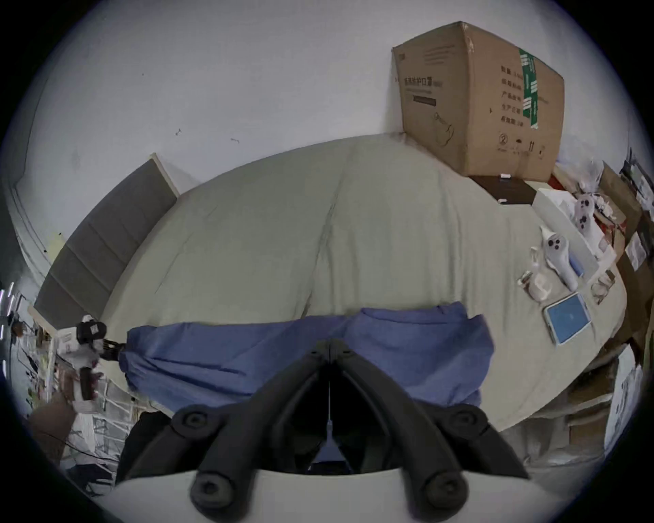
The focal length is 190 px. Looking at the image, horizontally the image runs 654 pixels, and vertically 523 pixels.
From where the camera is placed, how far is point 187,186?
1048 mm

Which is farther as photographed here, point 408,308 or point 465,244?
point 465,244

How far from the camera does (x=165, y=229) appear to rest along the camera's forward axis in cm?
70.2

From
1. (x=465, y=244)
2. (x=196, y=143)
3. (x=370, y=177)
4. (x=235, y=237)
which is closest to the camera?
(x=465, y=244)

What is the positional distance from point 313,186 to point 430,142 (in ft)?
1.722

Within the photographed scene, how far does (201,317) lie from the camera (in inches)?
12.65

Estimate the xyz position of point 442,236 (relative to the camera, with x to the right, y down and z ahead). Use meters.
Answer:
(0.224, -0.050, 0.331)

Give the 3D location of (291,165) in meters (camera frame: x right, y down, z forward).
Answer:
(-0.147, -0.401, 0.738)

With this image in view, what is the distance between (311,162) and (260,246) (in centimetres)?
48.1

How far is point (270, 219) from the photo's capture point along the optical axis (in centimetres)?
48.4

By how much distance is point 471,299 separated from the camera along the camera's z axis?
0.240 meters

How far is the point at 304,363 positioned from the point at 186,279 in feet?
1.568

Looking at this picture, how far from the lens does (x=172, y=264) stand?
18.65 inches

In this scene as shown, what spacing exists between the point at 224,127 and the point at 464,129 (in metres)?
1.122

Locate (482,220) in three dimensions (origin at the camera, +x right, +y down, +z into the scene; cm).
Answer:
(34.7, -9.2, 33.5)

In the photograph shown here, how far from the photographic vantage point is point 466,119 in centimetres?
34.9

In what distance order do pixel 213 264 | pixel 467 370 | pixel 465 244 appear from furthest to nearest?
pixel 213 264
pixel 465 244
pixel 467 370

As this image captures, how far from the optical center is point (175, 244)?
21.84 inches

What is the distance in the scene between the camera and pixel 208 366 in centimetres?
25.0

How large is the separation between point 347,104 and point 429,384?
112.4 centimetres

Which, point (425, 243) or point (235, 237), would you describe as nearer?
point (425, 243)

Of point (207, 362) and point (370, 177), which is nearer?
point (207, 362)

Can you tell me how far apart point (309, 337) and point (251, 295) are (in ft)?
0.469
